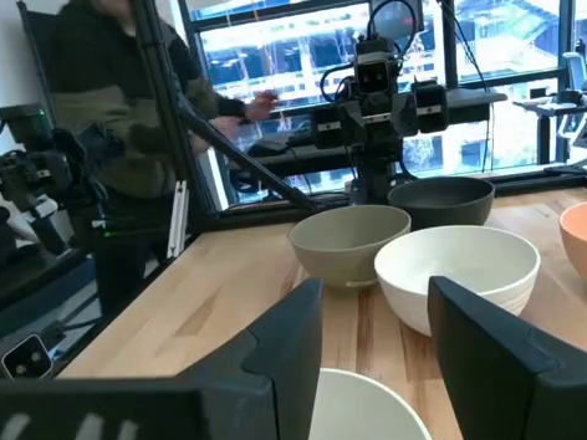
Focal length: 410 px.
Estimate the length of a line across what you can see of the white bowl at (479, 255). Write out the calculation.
Physical size ~ 14.2 cm
Opposite edges: (384, 292), (539, 257)
Size in the image = sqrt((539 - 384)**2 + (292 - 257)**2) = 159 px
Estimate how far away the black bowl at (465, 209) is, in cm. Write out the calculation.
Physical size ~ 13.3 cm
Opposite edges: (392, 206), (493, 198)
Size in the image = sqrt((493 - 392)**2 + (206 - 198)**2) = 101 px
Distance = focal length * physical size / size in the image = 410 * 13.3 / 101 = 54.0 cm
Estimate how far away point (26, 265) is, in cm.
156.5
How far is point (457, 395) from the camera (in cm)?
8.6
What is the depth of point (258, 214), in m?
0.826
